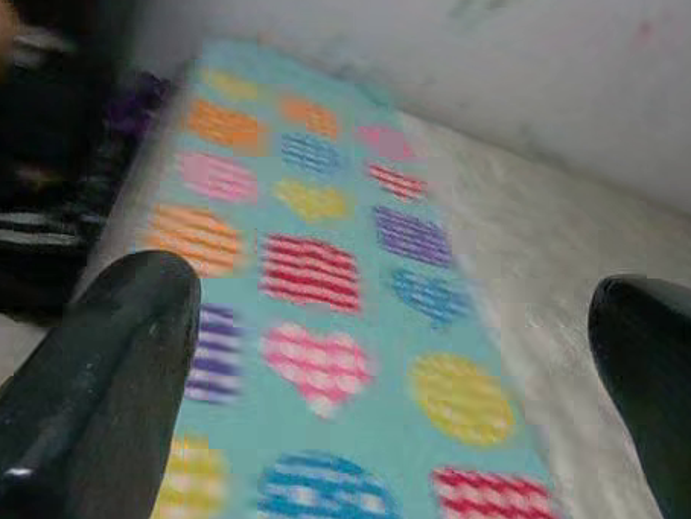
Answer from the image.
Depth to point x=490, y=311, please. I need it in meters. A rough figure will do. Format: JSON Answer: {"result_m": 0.85}
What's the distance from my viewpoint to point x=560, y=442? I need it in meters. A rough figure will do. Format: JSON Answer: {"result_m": 0.69}
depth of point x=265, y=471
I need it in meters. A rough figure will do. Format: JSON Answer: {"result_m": 0.50}
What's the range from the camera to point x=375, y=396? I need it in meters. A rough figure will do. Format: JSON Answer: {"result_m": 0.62}
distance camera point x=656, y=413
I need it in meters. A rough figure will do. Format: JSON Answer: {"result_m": 0.08}
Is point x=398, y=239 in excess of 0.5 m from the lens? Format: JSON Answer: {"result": true}
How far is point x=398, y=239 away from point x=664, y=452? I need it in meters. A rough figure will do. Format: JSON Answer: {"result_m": 0.83}
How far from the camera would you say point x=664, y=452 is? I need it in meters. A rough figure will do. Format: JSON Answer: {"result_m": 0.08}
